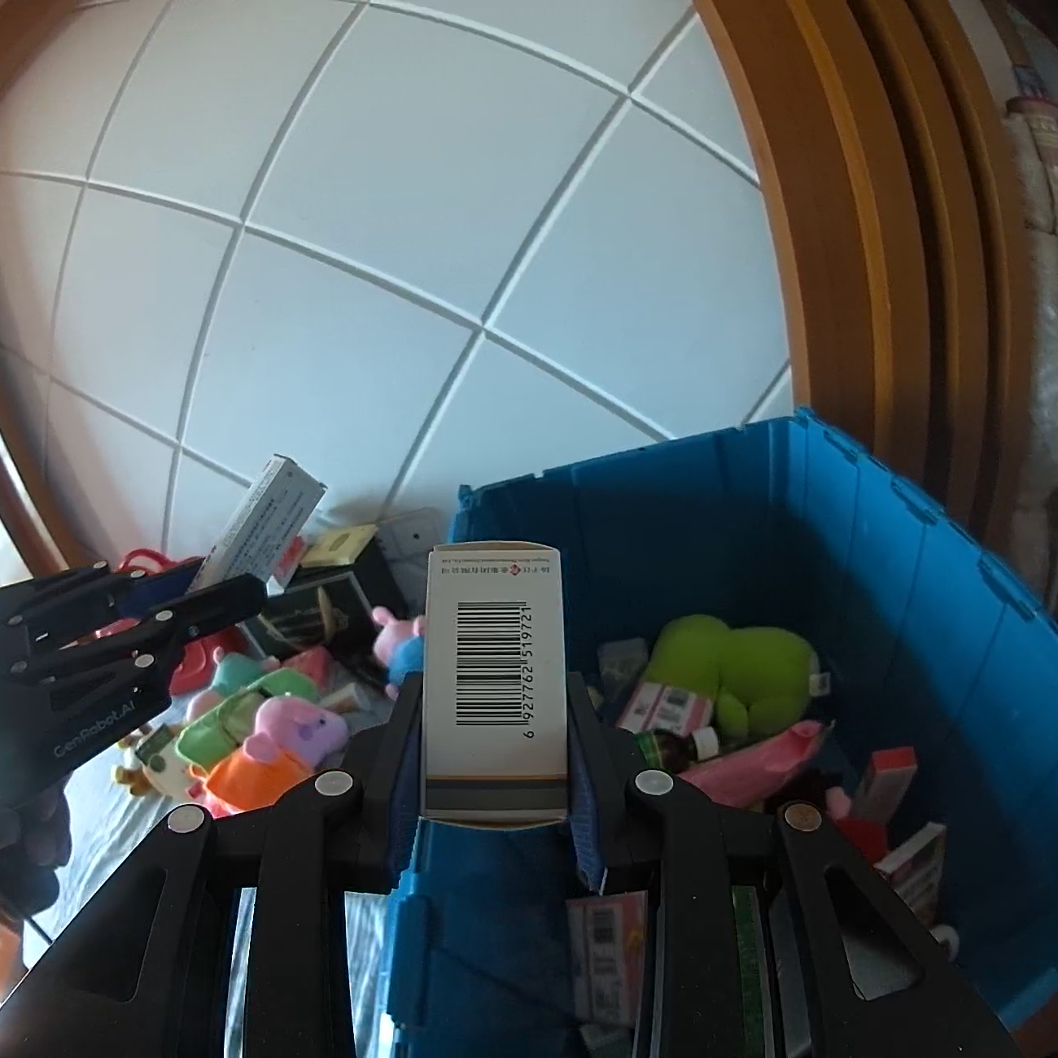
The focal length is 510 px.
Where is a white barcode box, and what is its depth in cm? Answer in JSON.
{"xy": [496, 666], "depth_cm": 10.3}
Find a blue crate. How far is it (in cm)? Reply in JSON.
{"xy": [781, 523], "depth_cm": 49.6}
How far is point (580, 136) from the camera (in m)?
0.45
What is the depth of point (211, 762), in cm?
51.3
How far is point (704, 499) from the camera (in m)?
0.50
